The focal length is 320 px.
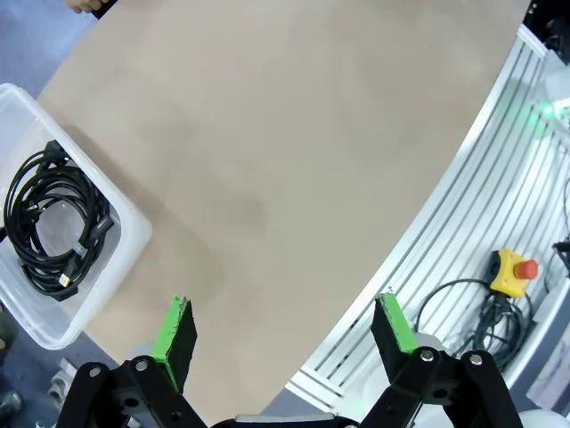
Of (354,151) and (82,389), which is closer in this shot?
(82,389)

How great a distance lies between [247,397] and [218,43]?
0.50 metres

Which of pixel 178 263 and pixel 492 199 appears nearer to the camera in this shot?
pixel 178 263

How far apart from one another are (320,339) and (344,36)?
0.43 meters

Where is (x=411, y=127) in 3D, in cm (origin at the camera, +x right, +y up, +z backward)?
(17.9, 13.0, -41.6)

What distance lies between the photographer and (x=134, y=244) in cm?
32.2

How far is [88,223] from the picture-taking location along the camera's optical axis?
1.138 ft

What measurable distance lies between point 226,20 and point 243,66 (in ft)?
0.29

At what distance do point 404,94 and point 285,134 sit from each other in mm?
184

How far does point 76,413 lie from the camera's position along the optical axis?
0.07 metres

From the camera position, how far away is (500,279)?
0.51 meters

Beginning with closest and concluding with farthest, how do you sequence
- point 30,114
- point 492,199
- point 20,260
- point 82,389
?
point 82,389
point 20,260
point 30,114
point 492,199

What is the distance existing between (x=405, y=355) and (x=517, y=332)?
2.161 feet

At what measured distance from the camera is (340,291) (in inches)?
16.04

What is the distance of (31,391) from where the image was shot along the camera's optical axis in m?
1.22

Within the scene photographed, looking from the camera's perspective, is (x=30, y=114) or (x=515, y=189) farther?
(x=515, y=189)

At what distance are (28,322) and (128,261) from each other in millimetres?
155

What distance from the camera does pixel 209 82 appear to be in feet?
1.36

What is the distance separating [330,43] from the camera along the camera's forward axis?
0.42m

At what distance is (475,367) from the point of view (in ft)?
0.28

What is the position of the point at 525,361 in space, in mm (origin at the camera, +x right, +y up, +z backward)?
(501, -294, -489)

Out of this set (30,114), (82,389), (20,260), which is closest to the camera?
(82,389)

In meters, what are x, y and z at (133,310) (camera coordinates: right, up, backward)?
(-0.208, -0.125, -0.400)
